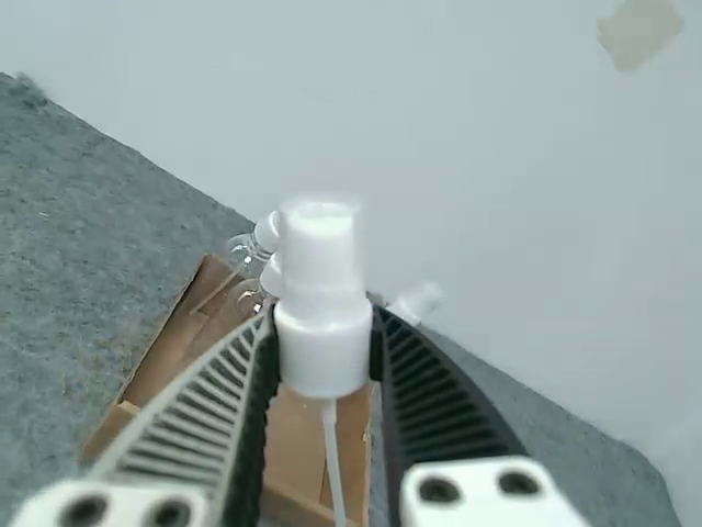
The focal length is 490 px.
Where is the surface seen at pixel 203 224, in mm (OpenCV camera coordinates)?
(-171, -54, 574)

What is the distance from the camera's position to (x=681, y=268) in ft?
2.021

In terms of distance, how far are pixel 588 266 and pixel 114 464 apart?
0.639 m

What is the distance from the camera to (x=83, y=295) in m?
0.406

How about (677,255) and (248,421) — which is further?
(677,255)

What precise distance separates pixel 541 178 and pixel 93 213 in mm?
473

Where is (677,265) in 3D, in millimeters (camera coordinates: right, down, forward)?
(403, -7, 615)

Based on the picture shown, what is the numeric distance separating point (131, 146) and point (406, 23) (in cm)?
35.7

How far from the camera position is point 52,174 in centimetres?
49.7

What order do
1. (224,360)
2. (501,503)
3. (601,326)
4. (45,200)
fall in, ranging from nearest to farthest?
(501,503)
(224,360)
(45,200)
(601,326)

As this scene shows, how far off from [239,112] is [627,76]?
40.7 centimetres

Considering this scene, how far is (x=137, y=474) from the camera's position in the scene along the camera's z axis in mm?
83

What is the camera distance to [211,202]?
608 millimetres

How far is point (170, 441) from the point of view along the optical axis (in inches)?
3.48

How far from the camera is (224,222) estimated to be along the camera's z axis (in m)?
0.601

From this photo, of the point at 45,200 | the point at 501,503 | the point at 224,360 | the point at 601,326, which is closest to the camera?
the point at 501,503

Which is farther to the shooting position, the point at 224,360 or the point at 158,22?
the point at 158,22

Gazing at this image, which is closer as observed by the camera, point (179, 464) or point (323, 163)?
point (179, 464)

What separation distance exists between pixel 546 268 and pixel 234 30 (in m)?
0.457

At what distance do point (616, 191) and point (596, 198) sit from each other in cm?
2.3

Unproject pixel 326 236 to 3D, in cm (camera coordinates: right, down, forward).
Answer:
(-0.6, -0.8, 11.1)

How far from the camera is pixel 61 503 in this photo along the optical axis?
74mm

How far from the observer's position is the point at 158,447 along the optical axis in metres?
0.087
